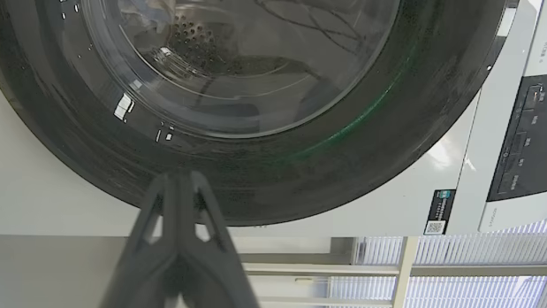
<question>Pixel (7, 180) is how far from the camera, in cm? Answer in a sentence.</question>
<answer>The estimated depth of pixel (7, 180) from the camera is 45.9 centimeters.</answer>
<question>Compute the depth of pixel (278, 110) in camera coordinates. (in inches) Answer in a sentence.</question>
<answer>The camera sees pixel (278, 110) at a depth of 17.1 inches.</answer>
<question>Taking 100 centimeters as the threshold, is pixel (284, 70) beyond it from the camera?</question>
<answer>No.</answer>
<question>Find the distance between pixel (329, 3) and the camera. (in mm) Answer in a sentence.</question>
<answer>In this image, the depth of pixel (329, 3) is roughly 390 millimeters.</answer>
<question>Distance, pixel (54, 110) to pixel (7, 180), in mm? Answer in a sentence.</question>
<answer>The vector from pixel (54, 110) to pixel (7, 180) has a length of 161 millimeters.</answer>
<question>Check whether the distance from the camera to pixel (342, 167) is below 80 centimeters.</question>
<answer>Yes.</answer>
